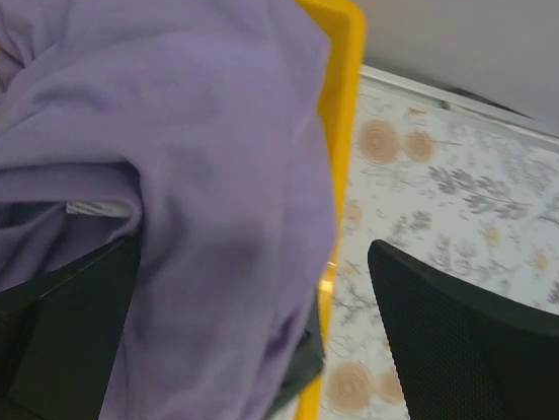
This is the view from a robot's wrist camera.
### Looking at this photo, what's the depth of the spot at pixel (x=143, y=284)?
156 millimeters

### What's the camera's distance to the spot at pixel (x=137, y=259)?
148 millimeters

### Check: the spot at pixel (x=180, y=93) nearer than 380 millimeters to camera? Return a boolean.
True

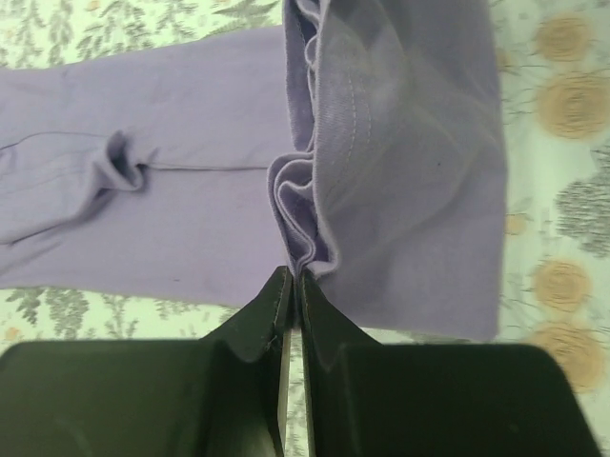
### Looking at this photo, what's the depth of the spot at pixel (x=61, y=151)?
356 millimeters

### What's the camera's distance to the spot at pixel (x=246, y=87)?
301 millimeters

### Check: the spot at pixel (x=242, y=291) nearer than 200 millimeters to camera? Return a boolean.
False

